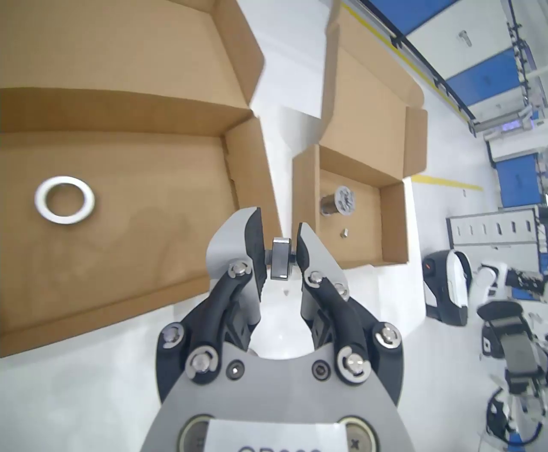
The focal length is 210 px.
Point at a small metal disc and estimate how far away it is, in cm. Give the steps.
Pixel: (279, 260)
Edge pixels: (280, 280), (283, 237)
Size in pixels = √((283 − 280)² + (280 − 237)²) = 43 px
Physical size ≈ 2.6 cm
Distance = focal length × physical size / size in pixels = 210 × 2.6 / 43 = 12.7 cm
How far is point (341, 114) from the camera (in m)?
0.383
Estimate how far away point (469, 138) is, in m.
3.914
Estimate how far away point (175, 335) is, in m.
0.075
